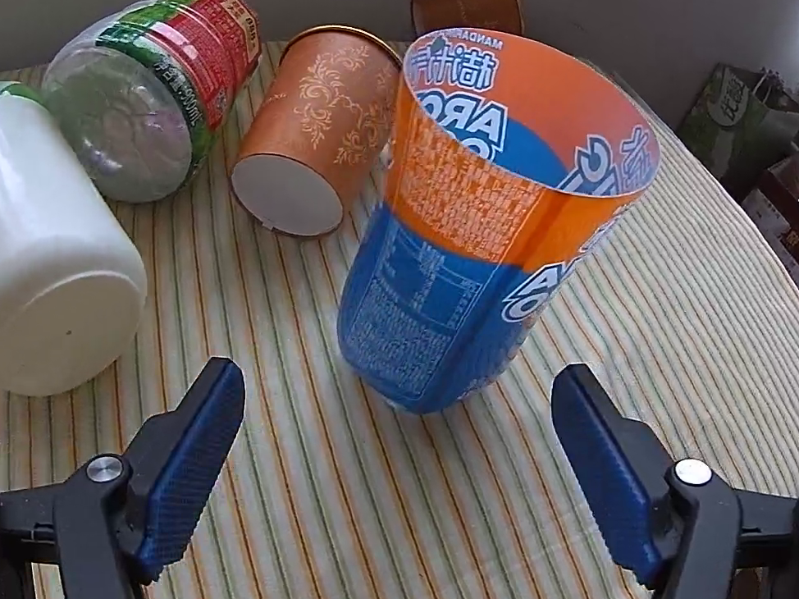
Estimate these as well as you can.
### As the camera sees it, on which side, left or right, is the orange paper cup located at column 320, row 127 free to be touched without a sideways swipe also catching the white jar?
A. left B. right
B

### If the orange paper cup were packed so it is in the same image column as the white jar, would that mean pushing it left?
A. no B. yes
B

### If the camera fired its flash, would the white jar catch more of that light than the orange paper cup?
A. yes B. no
A

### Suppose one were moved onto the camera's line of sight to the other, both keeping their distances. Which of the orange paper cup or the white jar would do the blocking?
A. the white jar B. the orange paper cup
A

